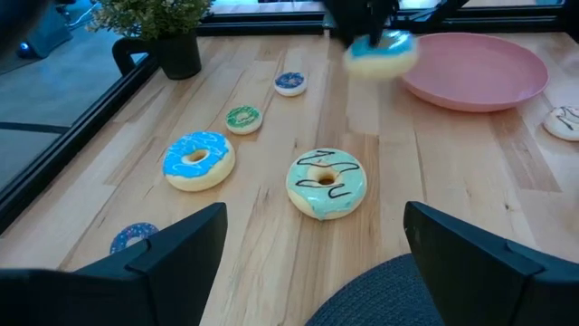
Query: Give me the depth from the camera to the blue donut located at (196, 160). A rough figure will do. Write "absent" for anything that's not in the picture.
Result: 35 centimeters
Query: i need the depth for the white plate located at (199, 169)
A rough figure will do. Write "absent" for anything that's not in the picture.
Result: absent
